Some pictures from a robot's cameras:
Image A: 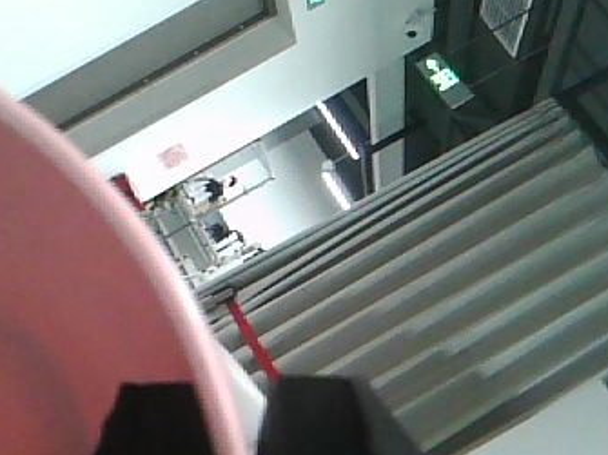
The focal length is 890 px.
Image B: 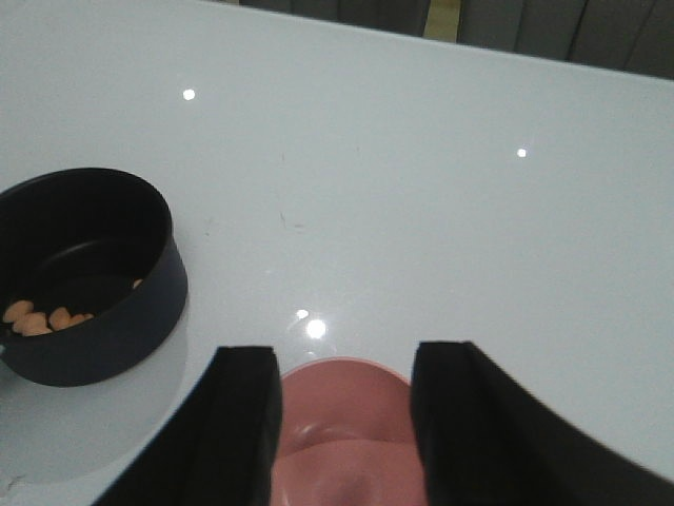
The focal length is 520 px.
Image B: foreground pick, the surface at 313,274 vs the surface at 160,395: the surface at 160,395
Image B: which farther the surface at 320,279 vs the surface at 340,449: the surface at 320,279
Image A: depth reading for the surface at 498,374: 3.63 meters
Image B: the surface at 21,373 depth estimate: 0.40 meters
